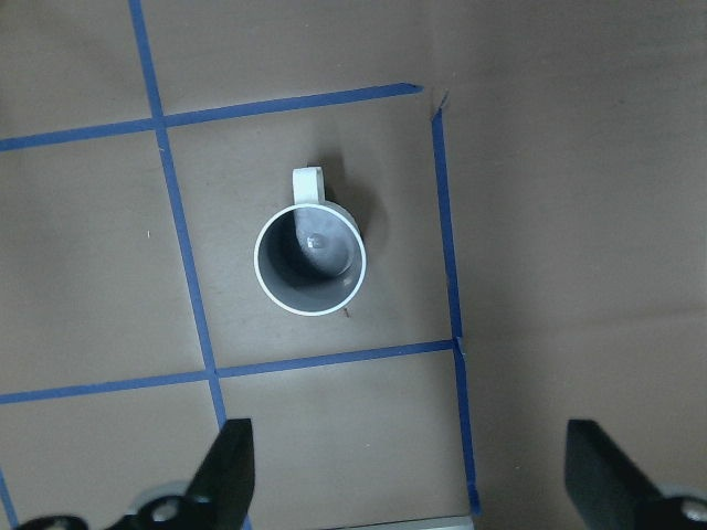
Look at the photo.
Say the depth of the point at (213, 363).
49.8 cm

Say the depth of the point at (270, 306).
48.5 cm

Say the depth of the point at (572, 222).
46.7 cm

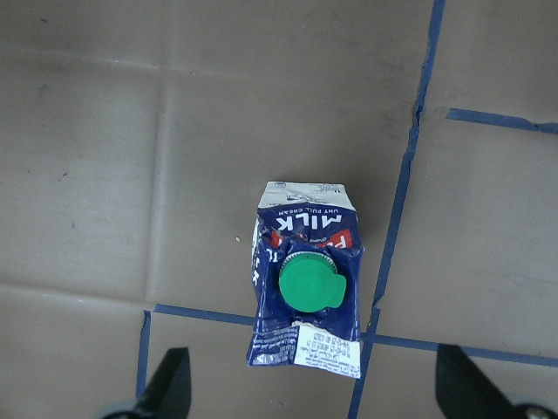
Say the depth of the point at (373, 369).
43.4 cm

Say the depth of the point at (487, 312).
41.4 cm

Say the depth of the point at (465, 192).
38.7 cm

